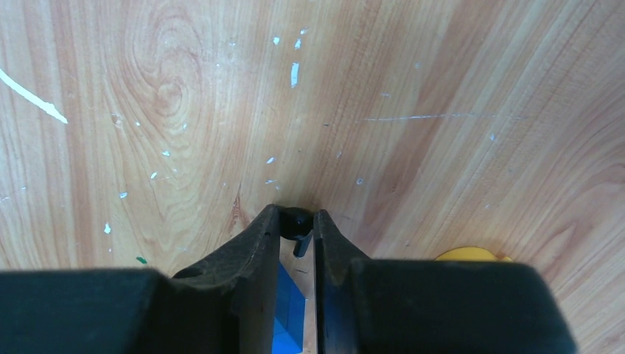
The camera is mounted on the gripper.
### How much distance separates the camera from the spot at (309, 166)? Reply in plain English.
The spot at (309, 166) sits about 0.138 m away.

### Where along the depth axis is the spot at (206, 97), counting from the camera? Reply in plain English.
0.123 m.

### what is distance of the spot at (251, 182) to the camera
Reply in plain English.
0.143 m, roughly.

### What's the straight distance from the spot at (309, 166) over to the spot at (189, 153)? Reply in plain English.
approx 0.053 m

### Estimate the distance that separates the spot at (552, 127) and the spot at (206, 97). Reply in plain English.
approx 0.137 m

